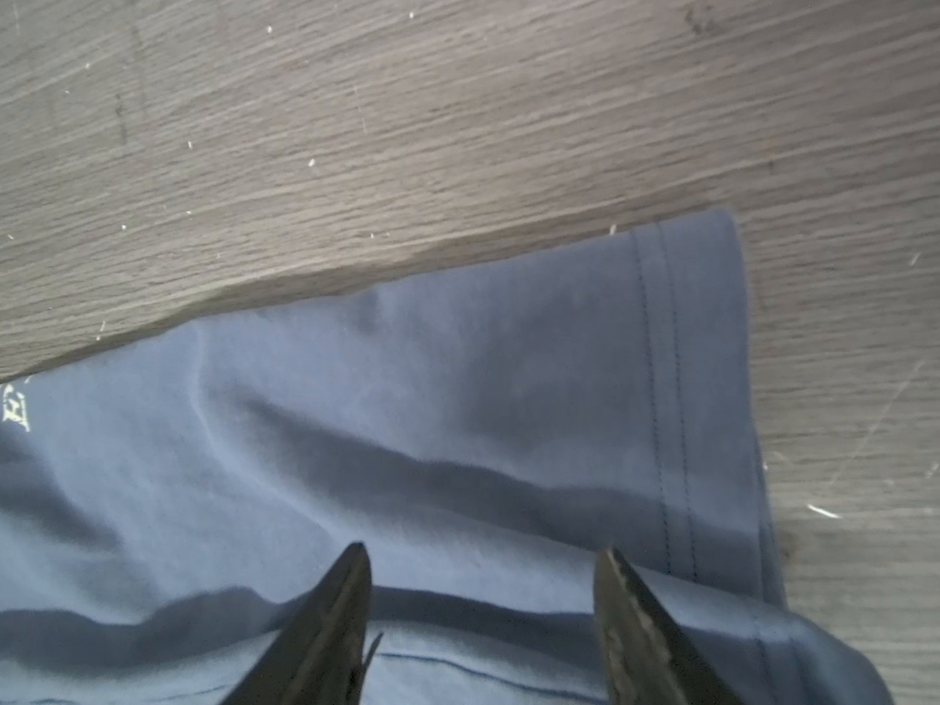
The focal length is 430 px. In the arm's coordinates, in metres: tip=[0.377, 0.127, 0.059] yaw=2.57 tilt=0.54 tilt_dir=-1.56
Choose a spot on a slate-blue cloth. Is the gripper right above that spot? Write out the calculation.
Slate-blue cloth: at (493, 418)
Where the gripper would land: (522, 496)
Gap right in the image: about -0.009 m
Gap up in the image: about 0.022 m
Image right, in the arm's axes = (cos(yaw), sin(yaw)) = (cos(2.57), sin(2.57)) = (-0.841, 0.541)
Image up, in the arm's axes = (-sin(yaw), cos(yaw)) = (-0.541, -0.841)
Move = gap right * image right + gap up * image up = -0.009 * (-0.841, 0.541) + 0.022 * (-0.541, -0.841) = (-0.004, -0.023) m
Target = tip + move = (0.377, 0.127) + (-0.004, -0.023) = (0.373, 0.104) m
Length of the move = sqrt((-0.004)^2 + (-0.023)^2) = 0.023 m
Lined up (within 0.02 m)? 0.023 >= 0.02, so no
